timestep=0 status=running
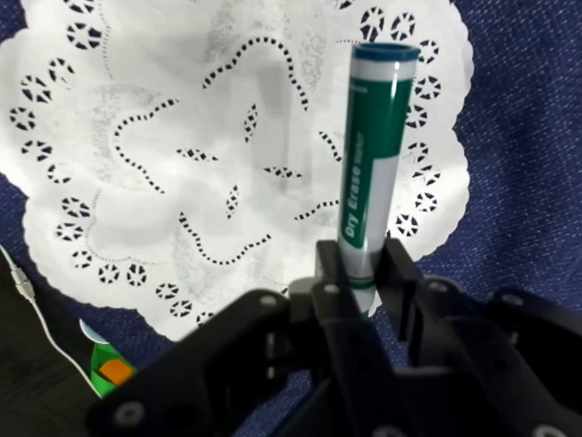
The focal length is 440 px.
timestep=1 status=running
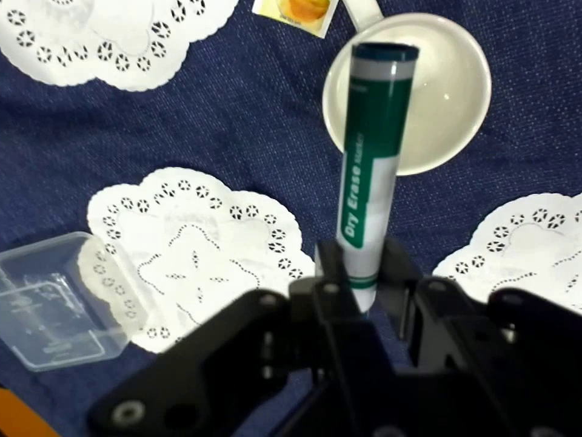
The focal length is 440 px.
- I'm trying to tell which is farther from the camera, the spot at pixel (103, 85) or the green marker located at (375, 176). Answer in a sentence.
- Between the spot at pixel (103, 85) and the green marker located at (375, 176), the one lying at greater depth is the spot at pixel (103, 85).
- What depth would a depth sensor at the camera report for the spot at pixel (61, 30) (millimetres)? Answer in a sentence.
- The distance between the lens and the spot at pixel (61, 30) is 344 millimeters.
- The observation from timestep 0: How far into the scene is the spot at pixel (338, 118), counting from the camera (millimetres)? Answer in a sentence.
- The range from the camera to the spot at pixel (338, 118) is 231 millimeters.
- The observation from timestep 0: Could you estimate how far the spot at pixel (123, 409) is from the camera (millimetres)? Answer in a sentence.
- Relative to the camera, the spot at pixel (123, 409) sits at a depth of 82 millimeters.
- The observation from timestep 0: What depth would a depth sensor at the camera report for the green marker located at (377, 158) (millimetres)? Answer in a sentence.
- Measured from the camera, the green marker located at (377, 158) is 135 millimeters away.
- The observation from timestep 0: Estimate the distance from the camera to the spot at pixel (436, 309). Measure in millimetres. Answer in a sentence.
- By my estimate, the spot at pixel (436, 309) is 117 millimeters from the camera.
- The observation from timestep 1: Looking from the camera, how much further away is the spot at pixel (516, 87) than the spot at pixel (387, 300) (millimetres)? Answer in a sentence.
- Measured from the camera, the spot at pixel (516, 87) sits behind the spot at pixel (387, 300) by 188 millimeters.
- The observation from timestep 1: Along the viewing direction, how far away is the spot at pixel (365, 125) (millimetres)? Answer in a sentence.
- The scene depth at the spot at pixel (365, 125) is 134 millimeters.
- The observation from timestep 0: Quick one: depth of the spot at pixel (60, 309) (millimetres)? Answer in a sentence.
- The photo places the spot at pixel (60, 309) at a depth of 1145 millimeters.
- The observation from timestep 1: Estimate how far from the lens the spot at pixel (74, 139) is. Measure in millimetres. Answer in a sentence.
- The spot at pixel (74, 139) is at a depth of 392 millimeters.
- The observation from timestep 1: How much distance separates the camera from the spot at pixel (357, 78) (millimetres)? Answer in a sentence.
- Looking through the camera, the spot at pixel (357, 78) is about 128 millimeters away.
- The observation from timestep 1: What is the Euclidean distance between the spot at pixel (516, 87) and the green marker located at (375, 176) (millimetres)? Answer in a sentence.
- The real-world distance between the spot at pixel (516, 87) and the green marker located at (375, 176) is approximately 265 millimeters.
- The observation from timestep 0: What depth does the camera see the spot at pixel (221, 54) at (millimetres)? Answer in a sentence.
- By my estimate, the spot at pixel (221, 54) is 210 millimeters from the camera.
